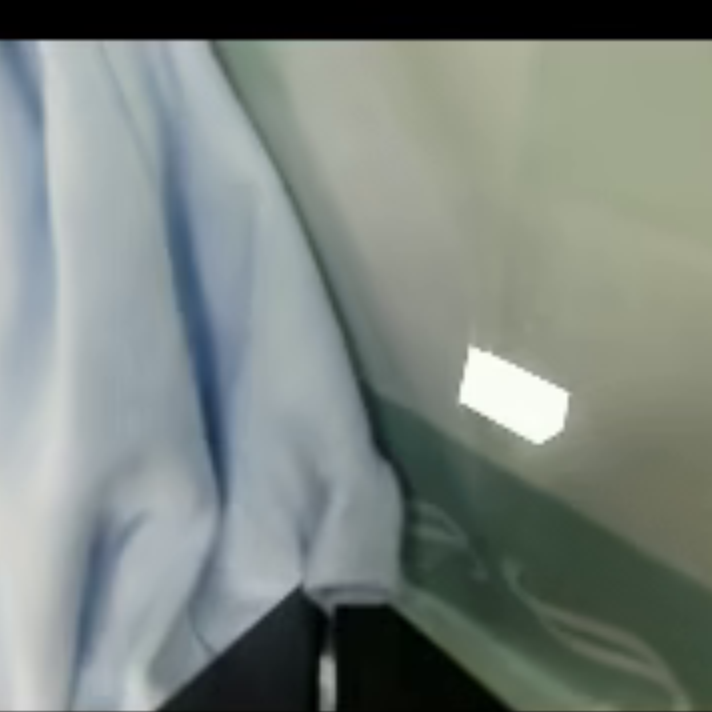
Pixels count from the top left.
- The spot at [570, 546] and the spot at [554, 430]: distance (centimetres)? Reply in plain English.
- As the crow flies, the spot at [570, 546] to the spot at [554, 430] is 1.9 centimetres.
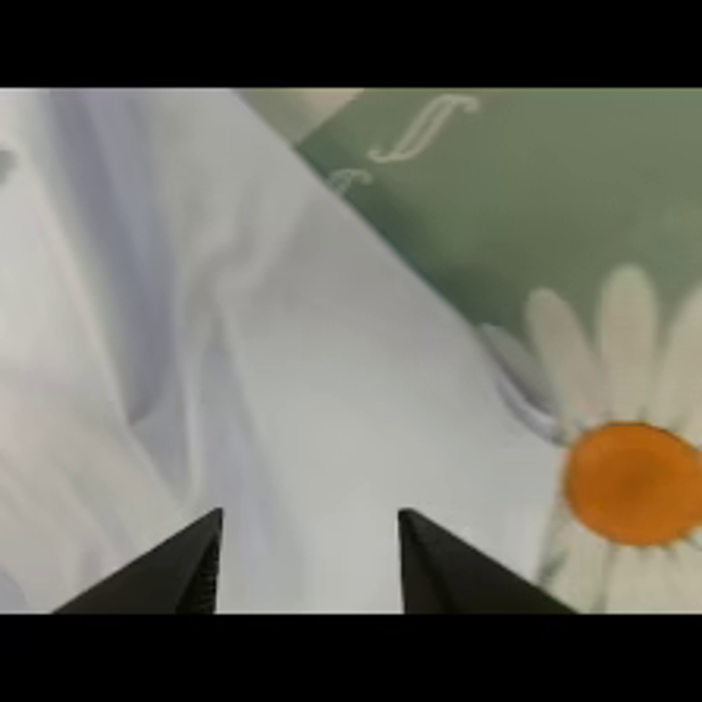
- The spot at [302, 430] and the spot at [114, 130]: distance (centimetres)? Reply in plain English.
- As the crow flies, the spot at [302, 430] to the spot at [114, 130] is 13.7 centimetres.
